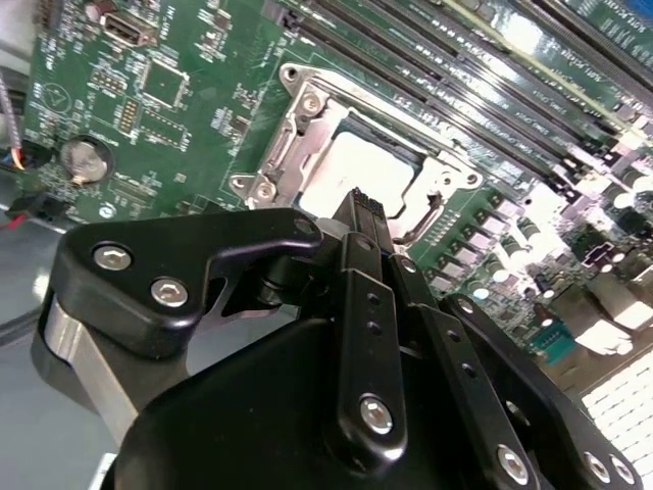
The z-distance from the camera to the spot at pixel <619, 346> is 0.21 m.
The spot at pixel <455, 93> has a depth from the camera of 0.16 m.
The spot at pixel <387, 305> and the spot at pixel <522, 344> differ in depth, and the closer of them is the spot at pixel <387, 305>.
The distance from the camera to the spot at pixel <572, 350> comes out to 0.23 m.
